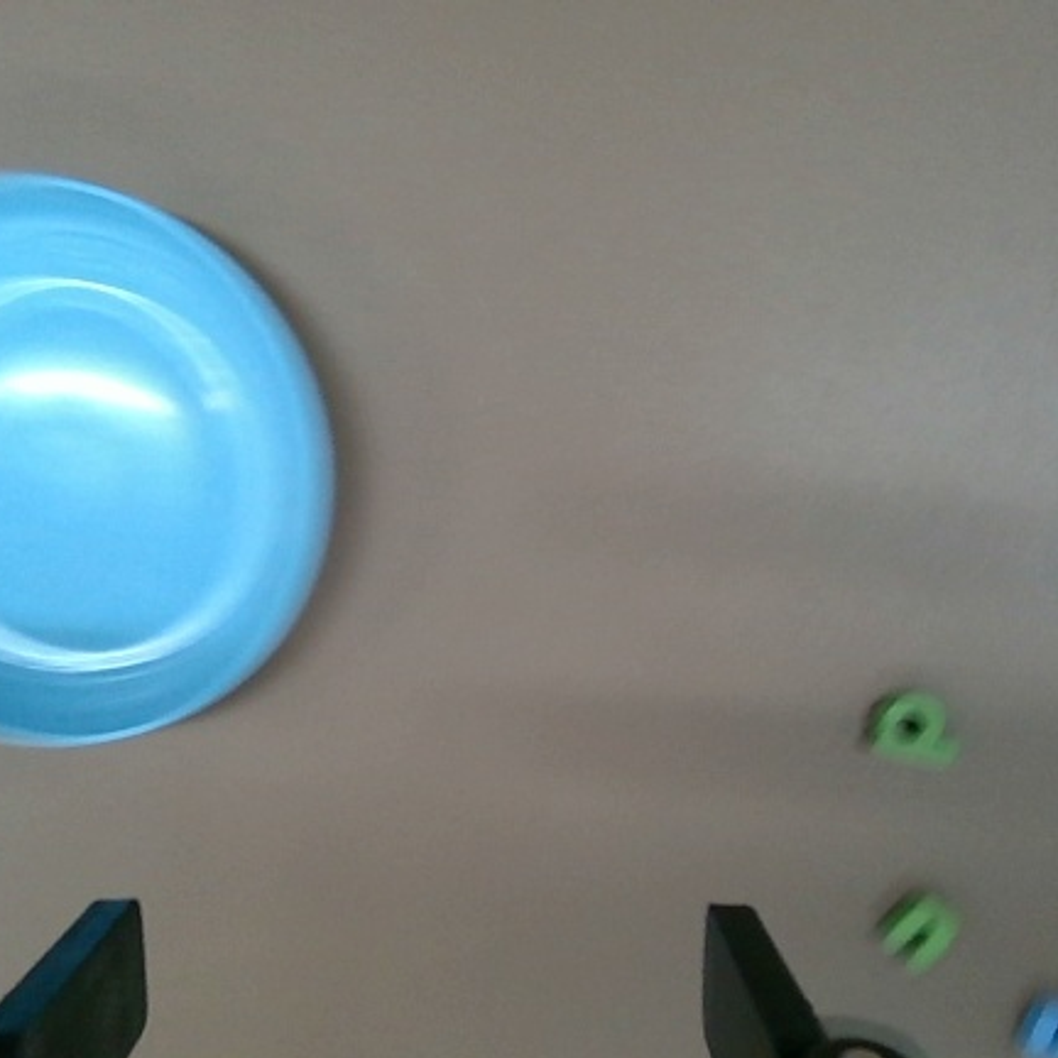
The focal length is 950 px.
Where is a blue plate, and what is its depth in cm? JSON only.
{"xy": [42, 459], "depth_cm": 35.1}
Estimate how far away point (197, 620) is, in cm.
35.8
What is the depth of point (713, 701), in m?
0.375
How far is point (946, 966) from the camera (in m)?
0.396
